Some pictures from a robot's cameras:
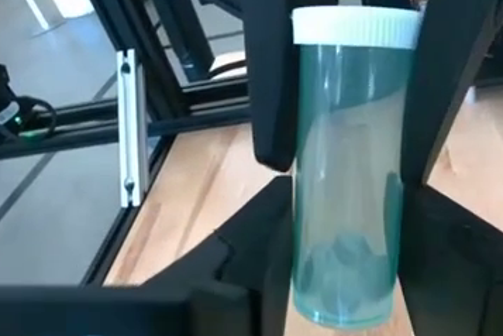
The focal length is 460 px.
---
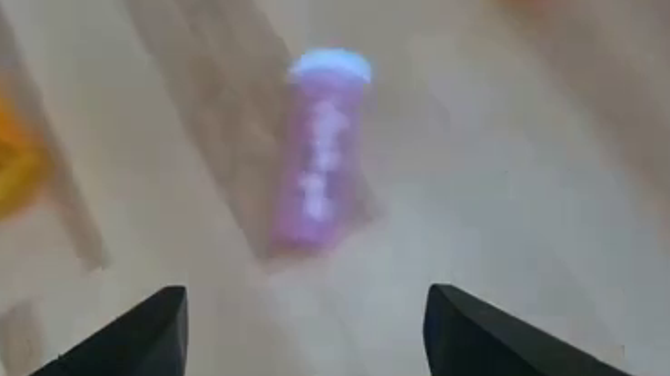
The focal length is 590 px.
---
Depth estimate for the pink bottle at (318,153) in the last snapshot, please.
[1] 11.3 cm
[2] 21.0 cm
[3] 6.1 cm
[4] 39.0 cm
2
